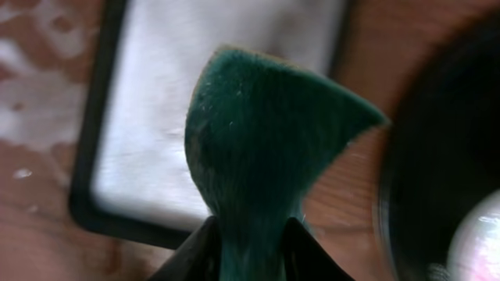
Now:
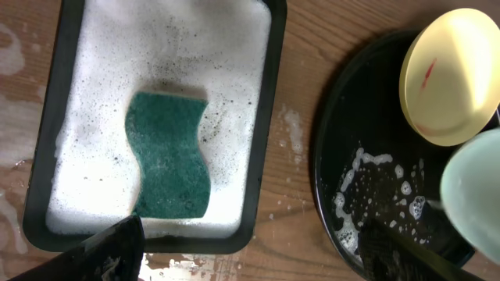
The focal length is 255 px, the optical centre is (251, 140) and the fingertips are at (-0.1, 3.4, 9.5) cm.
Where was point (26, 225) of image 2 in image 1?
[73, 199]
